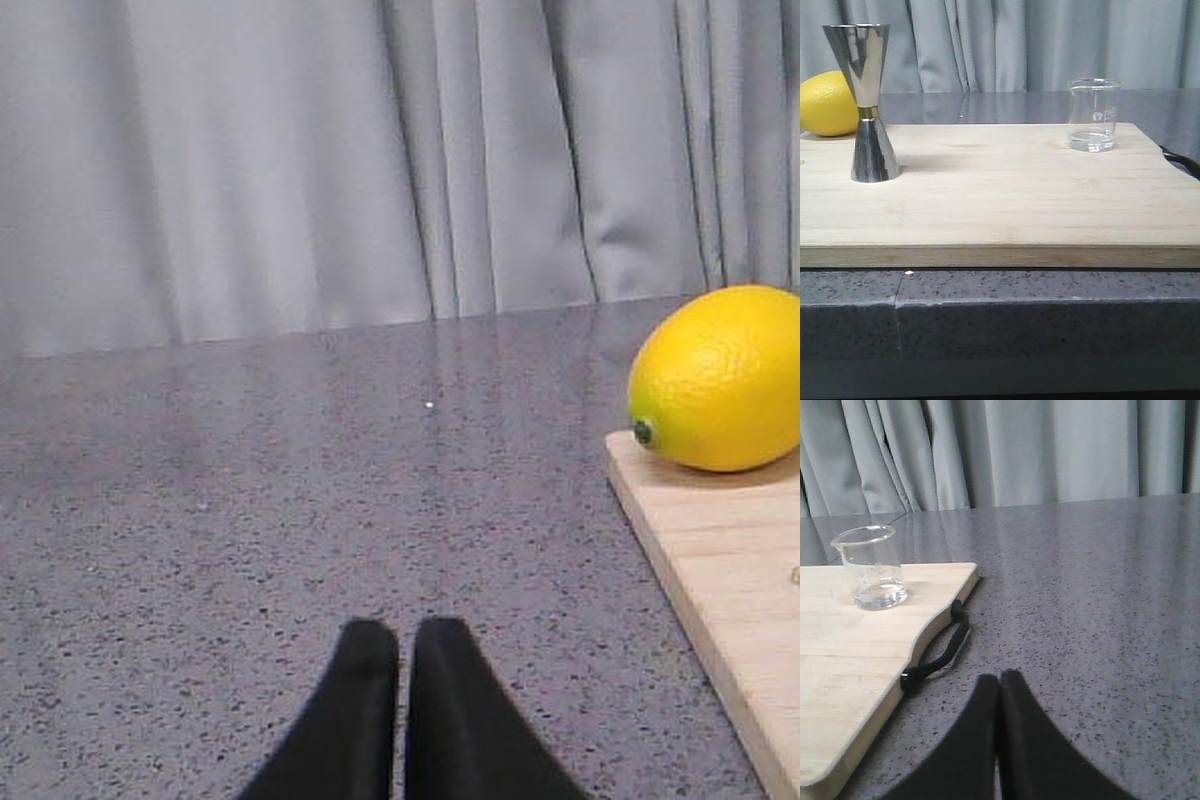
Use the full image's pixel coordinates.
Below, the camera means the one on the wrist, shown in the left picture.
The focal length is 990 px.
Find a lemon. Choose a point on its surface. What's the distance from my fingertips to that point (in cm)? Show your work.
Where the fingertips would meet: at (403, 689), depth: about 11.6 cm
Lemon: at (734, 375), depth: about 35.0 cm
Ahead = object depth - fingertip depth = 35.0 - 11.6 = 23.4 cm
Right of the fingertips: about 11.6 cm
Down from the fingertips: about -4.4 cm
Total distance = sqrt(ahead^2 + right^2 + down^2) = sqrt(23.4^2 + 11.6^2 + (-4.4)^2) = 26.5 cm
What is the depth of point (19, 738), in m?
0.296
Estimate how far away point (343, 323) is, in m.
0.746
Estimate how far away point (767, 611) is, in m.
0.287
